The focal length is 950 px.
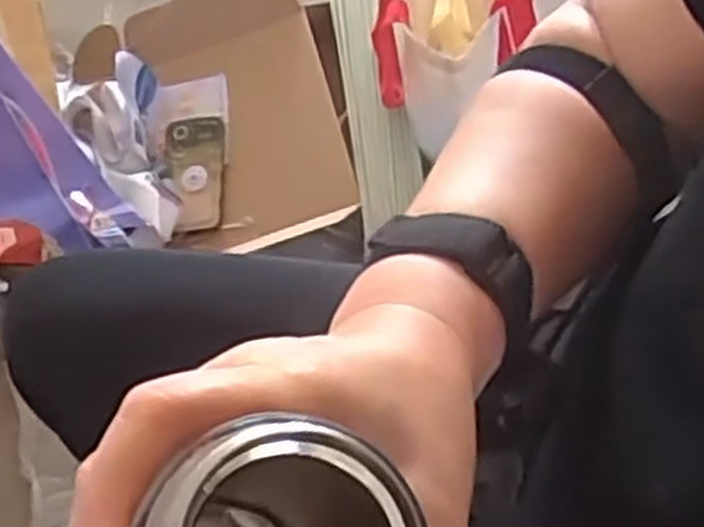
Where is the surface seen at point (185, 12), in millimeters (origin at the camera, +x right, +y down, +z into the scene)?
(-223, -333, 1252)

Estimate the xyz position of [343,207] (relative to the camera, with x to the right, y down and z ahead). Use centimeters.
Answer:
(-1.3, -6.9, 117.5)

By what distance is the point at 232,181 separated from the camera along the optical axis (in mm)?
1187

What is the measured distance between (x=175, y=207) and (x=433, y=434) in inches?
35.79

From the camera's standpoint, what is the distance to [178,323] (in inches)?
25.33

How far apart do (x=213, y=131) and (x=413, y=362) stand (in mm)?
961

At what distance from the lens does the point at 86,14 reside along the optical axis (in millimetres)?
1316

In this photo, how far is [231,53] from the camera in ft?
4.12

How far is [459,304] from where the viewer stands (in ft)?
1.02

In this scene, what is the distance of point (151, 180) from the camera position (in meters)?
1.13

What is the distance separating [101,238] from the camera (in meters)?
1.05

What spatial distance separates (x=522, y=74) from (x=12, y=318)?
0.38 metres

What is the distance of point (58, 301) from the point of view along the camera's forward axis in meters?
0.63

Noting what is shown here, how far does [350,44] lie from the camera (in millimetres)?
1220

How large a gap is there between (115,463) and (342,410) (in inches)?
2.43

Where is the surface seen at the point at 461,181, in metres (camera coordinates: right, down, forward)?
(0.042, -0.032, 0.373)
